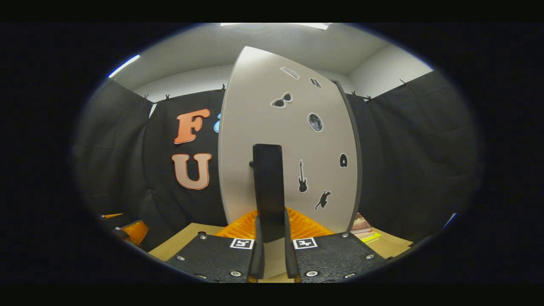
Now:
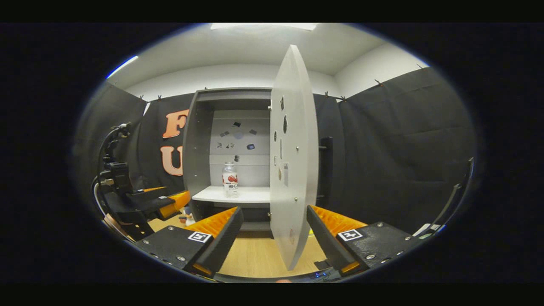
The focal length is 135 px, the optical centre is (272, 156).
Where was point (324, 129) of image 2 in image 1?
[360, 130]
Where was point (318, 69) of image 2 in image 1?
[332, 68]
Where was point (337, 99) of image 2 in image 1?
[364, 99]
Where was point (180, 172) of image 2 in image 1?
[200, 186]
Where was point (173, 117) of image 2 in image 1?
[185, 119]
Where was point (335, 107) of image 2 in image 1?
[365, 107]
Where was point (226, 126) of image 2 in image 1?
hidden
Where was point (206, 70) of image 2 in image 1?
[218, 71]
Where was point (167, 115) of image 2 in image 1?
[178, 117]
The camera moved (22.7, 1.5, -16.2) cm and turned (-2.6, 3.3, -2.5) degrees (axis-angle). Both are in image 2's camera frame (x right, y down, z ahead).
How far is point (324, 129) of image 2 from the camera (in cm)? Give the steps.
Match in image 1: (360, 130)
Lens distortion: too large to triangulate
Depth ≈ 114.5 cm
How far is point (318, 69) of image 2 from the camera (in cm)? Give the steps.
Match in image 1: (332, 68)
Lens distortion: too large to triangulate
Depth ≈ 199.5 cm
